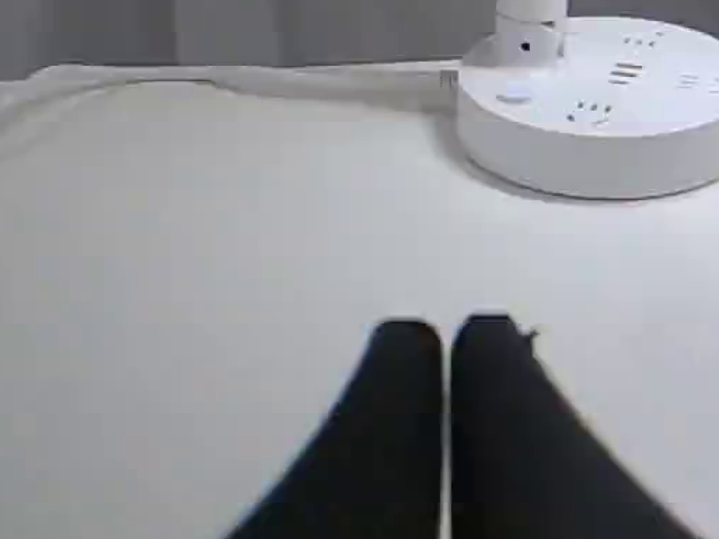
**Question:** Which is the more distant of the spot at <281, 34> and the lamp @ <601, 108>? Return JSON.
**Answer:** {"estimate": "spot at <281, 34>"}

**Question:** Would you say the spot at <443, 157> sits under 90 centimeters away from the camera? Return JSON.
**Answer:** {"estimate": true}

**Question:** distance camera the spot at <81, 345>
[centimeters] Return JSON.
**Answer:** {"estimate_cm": 49.0}

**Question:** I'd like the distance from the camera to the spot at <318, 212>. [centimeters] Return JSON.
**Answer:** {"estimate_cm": 56.3}

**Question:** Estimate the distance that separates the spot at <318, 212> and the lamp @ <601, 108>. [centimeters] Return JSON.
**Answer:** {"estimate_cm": 13.7}

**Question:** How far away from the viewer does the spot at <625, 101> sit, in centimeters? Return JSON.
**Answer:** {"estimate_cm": 56.9}

